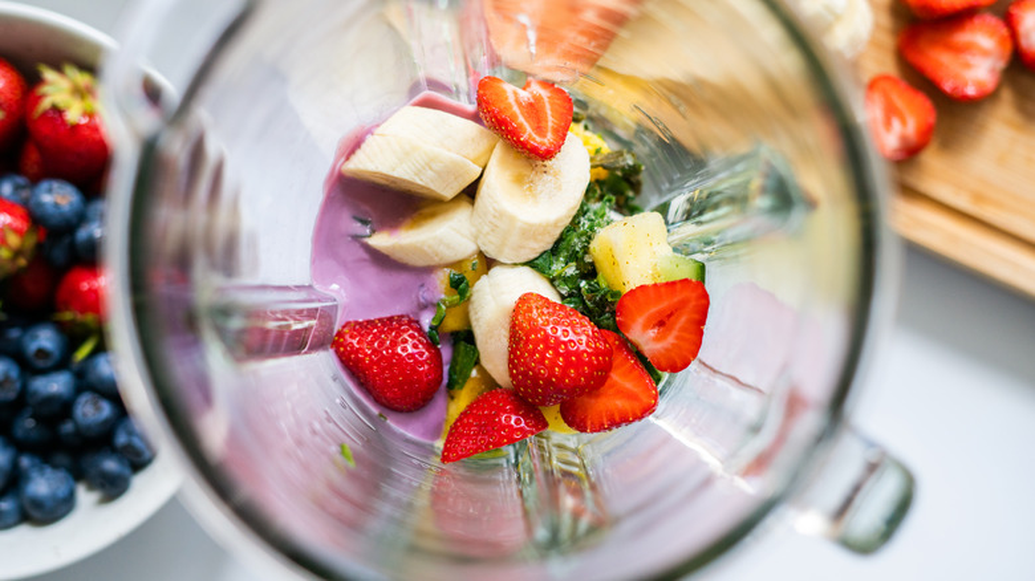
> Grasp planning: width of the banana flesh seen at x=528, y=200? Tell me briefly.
Roughly 2.5 centimetres.
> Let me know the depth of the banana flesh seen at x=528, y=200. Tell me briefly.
The camera is 26.0 centimetres from the banana flesh seen at x=528, y=200.
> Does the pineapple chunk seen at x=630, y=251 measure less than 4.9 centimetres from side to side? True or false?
True.
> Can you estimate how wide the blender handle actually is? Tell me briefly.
About 2.3 centimetres.
